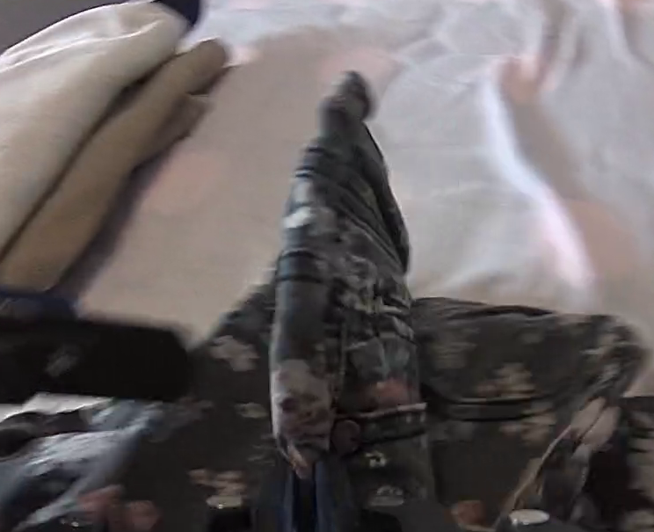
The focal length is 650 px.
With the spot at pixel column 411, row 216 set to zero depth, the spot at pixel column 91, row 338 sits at -0.259 metres.
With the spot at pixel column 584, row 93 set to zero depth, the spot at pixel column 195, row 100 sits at 0.123 metres.
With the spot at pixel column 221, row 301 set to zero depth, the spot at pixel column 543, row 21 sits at 0.139 metres.
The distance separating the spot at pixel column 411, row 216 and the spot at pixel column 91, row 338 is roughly 0.281 metres.
